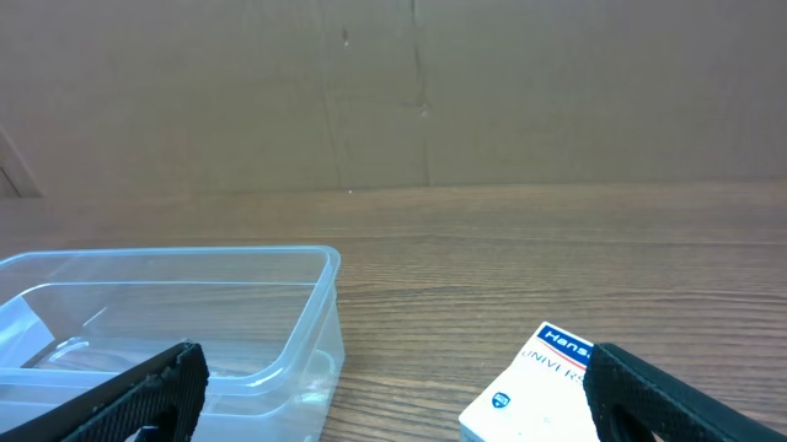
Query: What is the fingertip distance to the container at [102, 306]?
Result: 15.6 in
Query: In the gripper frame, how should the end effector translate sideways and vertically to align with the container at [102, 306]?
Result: left 10.9 in / down 6.3 in
